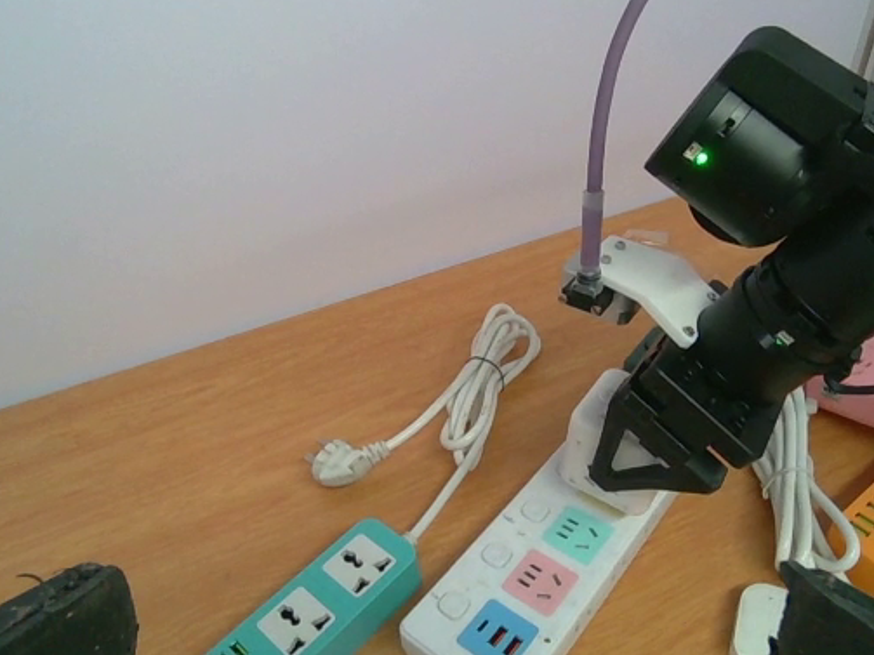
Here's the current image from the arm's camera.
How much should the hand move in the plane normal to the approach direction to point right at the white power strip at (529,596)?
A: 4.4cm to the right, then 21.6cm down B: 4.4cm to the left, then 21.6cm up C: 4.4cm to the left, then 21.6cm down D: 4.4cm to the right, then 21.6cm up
A: 4.4cm to the right, then 21.6cm down
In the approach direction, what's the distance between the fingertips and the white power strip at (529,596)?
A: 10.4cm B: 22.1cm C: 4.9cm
B: 22.1cm
